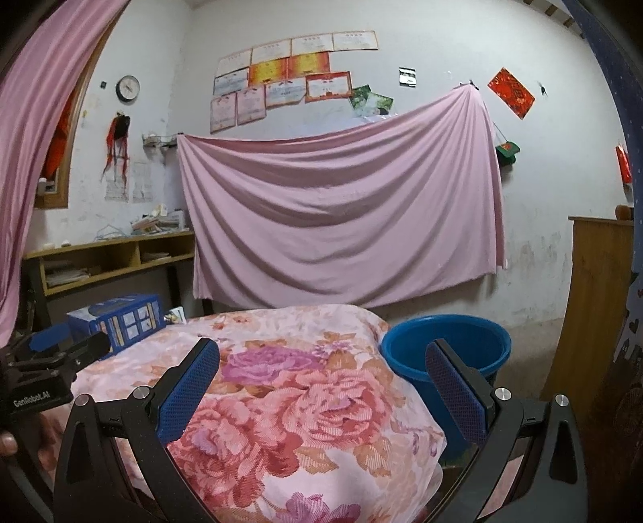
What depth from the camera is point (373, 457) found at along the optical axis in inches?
5.98

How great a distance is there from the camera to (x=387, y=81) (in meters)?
1.122

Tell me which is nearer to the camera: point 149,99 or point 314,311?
point 314,311

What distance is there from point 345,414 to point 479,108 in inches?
63.52

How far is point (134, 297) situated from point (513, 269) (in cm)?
175.8

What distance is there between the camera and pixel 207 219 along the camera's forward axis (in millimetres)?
1305

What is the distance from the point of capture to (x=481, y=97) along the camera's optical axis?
38.90 inches

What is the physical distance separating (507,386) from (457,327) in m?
0.671

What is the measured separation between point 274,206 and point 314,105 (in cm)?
66.2

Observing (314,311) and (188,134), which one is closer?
(314,311)

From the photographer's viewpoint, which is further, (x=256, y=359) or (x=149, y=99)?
(x=149, y=99)

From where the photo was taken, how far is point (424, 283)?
1.211 metres

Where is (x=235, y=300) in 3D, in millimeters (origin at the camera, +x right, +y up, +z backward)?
(-473, -182, -1345)

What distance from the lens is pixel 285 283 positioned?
51.73 inches

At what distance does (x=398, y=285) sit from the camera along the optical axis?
1241 mm

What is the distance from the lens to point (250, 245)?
129.9 cm

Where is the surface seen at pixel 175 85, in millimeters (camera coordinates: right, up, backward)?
(-1136, 1445, -1310)
